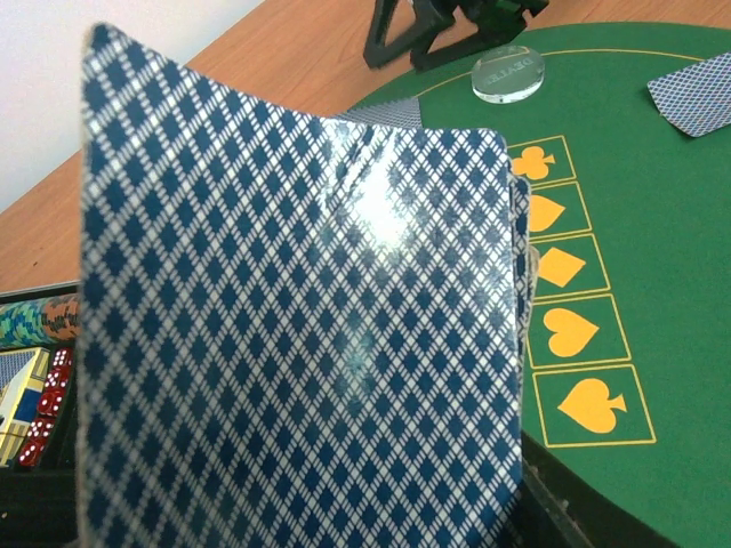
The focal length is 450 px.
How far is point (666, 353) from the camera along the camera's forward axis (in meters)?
0.25

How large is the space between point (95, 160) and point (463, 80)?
0.41 metres

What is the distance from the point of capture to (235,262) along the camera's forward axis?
58 mm

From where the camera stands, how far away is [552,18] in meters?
0.41

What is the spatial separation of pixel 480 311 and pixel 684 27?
43.0 cm

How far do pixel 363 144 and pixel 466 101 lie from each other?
359 mm

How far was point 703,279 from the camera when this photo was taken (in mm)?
265

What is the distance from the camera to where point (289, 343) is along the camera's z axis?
59 mm

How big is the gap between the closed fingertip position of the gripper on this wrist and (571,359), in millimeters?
212

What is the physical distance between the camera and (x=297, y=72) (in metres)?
0.48

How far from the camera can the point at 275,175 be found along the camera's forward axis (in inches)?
2.41

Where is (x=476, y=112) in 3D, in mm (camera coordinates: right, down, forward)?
(98, -138, 378)

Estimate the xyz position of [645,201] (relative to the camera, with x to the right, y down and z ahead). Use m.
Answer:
(0.191, -0.050, 0.298)

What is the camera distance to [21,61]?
46.8 centimetres

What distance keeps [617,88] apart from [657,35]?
0.209 feet

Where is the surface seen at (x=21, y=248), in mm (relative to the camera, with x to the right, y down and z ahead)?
(-372, -30, 482)

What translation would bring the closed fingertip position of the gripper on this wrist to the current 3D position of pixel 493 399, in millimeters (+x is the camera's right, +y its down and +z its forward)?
(17, -17, -32)

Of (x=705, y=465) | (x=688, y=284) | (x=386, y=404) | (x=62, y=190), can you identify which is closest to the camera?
(x=386, y=404)

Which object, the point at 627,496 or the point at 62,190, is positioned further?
the point at 62,190

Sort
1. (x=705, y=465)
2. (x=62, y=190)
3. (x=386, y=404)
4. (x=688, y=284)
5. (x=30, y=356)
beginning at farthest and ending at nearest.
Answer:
(x=62, y=190)
(x=30, y=356)
(x=688, y=284)
(x=705, y=465)
(x=386, y=404)

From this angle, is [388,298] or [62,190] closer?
[388,298]

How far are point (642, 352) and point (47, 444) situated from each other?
41.3 centimetres

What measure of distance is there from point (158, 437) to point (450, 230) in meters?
0.05

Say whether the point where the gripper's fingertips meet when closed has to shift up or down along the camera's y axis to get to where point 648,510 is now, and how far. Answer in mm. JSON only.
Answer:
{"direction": "down", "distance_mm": 84}

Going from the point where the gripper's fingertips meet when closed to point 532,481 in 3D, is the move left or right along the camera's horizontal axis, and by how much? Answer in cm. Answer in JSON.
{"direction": "right", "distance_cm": 2.2}

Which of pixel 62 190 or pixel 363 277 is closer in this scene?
pixel 363 277

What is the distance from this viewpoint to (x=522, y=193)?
0.07m
